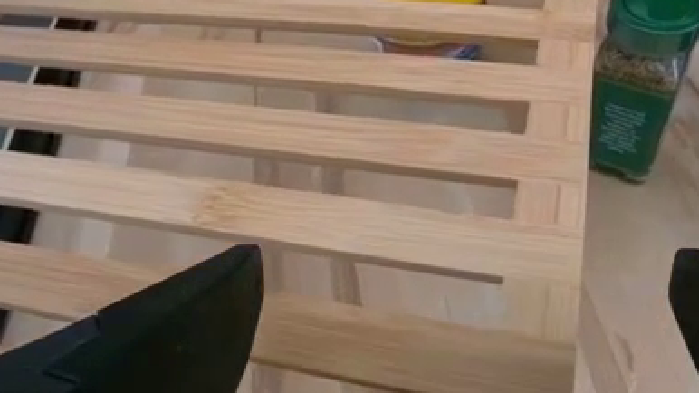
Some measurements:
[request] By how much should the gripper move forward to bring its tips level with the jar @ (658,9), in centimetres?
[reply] 19.0 centimetres
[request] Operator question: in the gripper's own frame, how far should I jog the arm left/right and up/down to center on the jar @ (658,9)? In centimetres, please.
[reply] 11.2 centimetres to the right, 3.6 centimetres up
